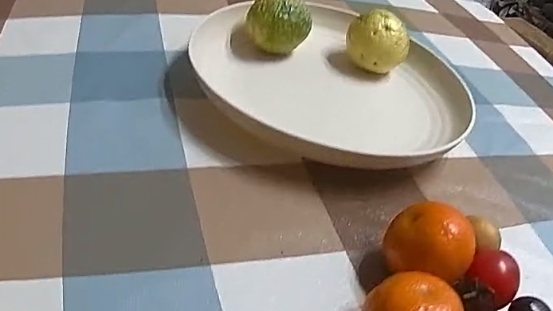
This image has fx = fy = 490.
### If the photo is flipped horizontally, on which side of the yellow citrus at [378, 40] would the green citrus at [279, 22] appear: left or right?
right

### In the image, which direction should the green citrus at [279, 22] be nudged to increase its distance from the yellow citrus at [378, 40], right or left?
left

